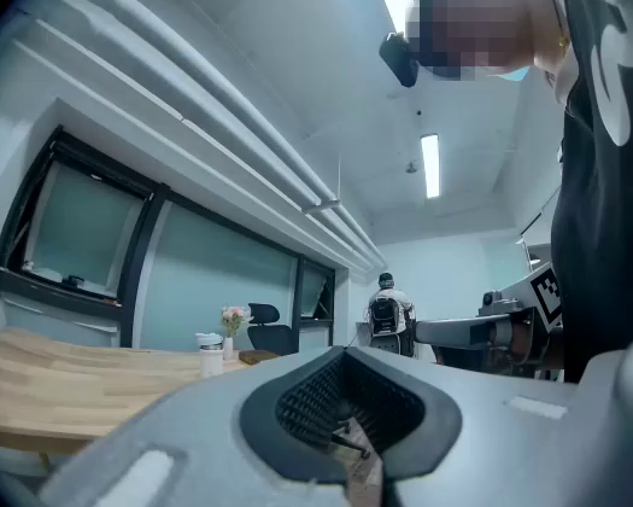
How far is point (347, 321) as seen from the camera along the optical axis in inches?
107.94

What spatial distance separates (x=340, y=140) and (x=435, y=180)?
140.8cm

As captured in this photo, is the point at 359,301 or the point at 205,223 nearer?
the point at 205,223

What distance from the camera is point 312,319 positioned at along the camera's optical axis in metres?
2.542

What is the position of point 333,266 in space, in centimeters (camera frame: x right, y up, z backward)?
(26.4, -20.0, -285.3)

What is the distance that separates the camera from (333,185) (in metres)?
2.759

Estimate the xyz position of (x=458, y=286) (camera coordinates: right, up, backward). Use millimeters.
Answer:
(2521, -576, -2634)

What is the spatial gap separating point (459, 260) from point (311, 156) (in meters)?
3.079

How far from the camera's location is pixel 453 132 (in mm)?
1812

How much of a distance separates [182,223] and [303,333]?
6.237ft

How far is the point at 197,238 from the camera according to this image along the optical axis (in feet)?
4.596

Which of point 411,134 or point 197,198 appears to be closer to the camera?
point 197,198

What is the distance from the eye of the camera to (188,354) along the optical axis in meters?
0.858

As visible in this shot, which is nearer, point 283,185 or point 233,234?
point 283,185

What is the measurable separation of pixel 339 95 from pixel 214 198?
1.717 m

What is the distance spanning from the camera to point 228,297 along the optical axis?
1.573m

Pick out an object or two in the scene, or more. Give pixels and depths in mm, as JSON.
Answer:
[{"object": "cup", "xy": [210, 354], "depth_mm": 548}]

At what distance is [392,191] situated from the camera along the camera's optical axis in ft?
10.195
